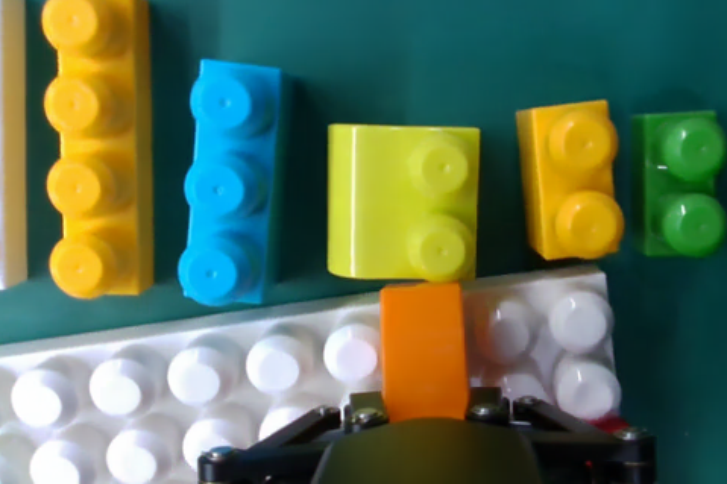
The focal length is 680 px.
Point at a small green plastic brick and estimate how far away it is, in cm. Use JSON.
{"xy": [679, 137], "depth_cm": 28.6}
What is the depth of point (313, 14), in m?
0.307
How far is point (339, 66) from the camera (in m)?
0.310
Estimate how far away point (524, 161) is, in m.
0.308
